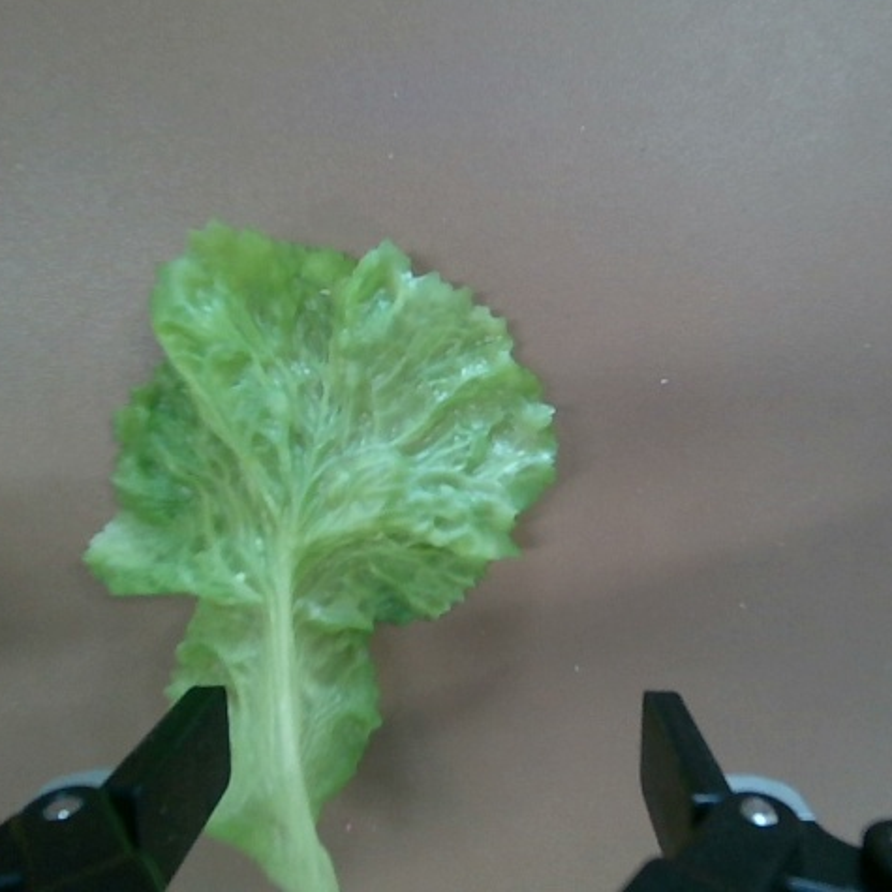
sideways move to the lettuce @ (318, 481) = Left 3 cm
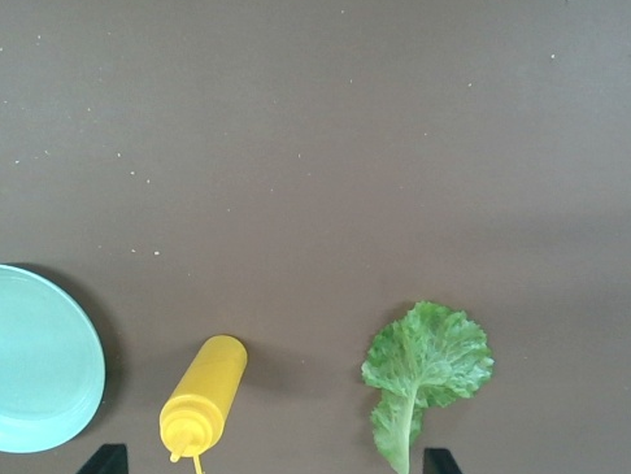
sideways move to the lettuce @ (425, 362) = Right 12 cm
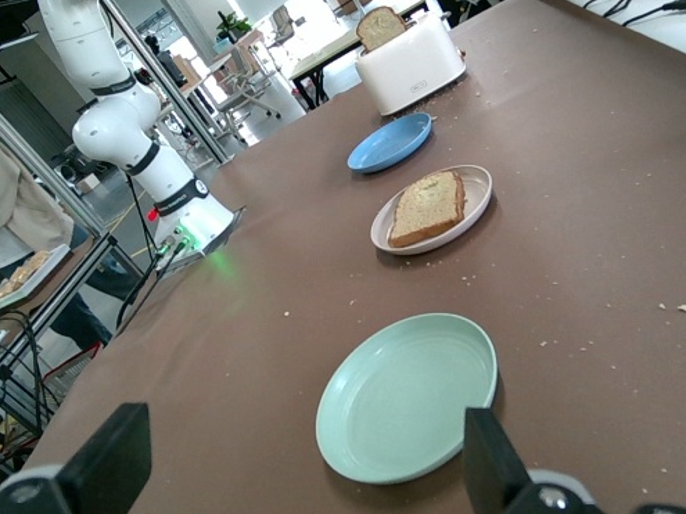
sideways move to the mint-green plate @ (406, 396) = Right 7 cm
